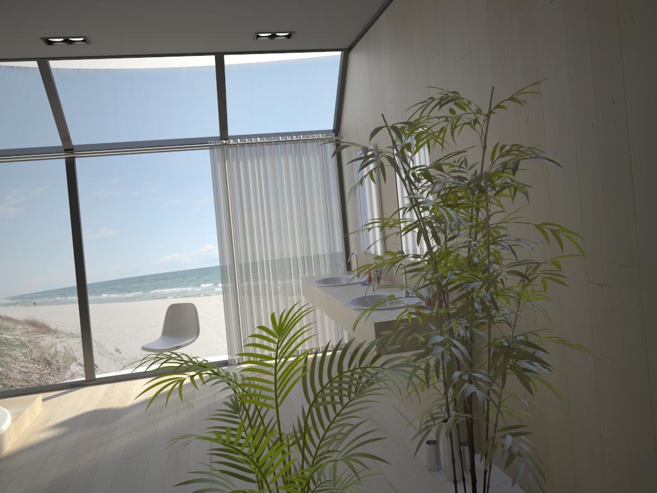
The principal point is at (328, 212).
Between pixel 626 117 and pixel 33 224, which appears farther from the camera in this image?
pixel 33 224

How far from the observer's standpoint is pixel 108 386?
16.4 ft

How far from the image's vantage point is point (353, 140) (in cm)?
508

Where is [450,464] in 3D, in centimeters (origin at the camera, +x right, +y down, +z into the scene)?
(59, 123, 277)

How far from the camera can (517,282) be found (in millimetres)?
2536

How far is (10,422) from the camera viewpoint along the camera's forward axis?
387cm

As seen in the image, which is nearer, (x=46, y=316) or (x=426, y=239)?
(x=426, y=239)

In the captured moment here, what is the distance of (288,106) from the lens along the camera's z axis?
15.5 metres

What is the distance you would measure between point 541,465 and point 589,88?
1.61 m

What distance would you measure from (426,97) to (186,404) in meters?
2.87

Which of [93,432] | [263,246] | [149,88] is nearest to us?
[93,432]

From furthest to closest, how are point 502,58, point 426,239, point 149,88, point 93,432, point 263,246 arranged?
point 149,88
point 263,246
point 93,432
point 502,58
point 426,239

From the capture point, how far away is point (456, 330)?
2041 millimetres

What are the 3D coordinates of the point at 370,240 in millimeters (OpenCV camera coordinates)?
(350, 233, 4731)

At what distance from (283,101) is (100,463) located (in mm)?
12962

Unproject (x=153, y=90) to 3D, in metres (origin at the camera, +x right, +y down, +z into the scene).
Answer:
(-4.67, -3.24, 15.12)

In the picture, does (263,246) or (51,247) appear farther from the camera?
(51,247)

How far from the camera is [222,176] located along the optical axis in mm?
5278

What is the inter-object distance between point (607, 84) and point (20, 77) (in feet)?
49.2

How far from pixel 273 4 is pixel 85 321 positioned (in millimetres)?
3260

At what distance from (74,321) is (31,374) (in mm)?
1537

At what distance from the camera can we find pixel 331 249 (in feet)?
18.0

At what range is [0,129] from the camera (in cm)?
1363
